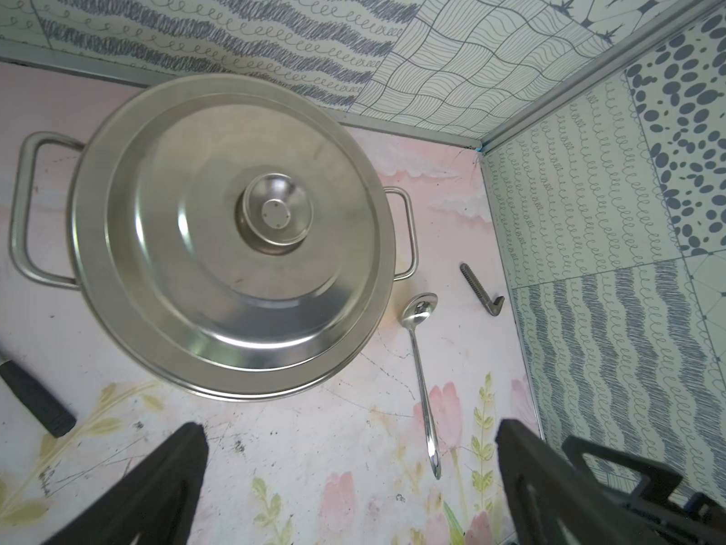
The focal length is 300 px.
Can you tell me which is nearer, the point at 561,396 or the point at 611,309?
the point at 611,309

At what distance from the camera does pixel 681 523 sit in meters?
0.191

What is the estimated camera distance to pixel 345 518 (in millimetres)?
410

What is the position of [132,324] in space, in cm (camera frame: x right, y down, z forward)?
(-15.4, 3.2, 19.9)

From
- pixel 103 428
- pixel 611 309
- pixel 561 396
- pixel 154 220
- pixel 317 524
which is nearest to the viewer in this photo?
pixel 154 220

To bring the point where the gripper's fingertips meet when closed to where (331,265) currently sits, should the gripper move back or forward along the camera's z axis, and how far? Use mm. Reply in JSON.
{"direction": "forward", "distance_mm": 172}

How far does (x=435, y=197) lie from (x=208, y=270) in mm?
503

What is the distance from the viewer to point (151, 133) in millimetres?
226

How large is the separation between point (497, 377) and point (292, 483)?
0.424m

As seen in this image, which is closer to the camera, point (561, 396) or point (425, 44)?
point (425, 44)

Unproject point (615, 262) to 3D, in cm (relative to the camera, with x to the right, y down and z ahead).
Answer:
(46.6, -1.9, 58.5)

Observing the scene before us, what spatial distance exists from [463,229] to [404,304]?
22.6 cm

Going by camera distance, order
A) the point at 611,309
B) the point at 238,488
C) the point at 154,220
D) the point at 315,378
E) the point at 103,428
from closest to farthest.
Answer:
the point at 154,220, the point at 315,378, the point at 103,428, the point at 238,488, the point at 611,309

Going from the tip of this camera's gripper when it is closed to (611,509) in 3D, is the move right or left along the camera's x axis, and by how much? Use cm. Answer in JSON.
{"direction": "right", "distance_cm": 5.4}

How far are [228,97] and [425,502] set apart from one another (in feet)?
1.855

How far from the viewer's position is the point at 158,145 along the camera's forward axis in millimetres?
225

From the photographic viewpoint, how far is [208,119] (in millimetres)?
246

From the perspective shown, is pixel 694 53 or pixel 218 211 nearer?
pixel 218 211

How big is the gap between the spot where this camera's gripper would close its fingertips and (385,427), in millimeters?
412

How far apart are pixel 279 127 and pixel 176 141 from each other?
0.286 feet

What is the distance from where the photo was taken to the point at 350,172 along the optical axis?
30.9 centimetres

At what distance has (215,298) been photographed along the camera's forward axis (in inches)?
8.51

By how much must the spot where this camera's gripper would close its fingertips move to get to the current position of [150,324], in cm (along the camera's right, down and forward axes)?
(-14.1, -1.5, 10.6)

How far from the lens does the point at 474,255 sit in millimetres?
651

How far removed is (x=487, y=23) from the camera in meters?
0.441

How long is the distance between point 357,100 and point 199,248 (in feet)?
1.436

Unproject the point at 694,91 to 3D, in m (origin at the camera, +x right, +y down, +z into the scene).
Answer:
(0.511, -0.262, 0.486)
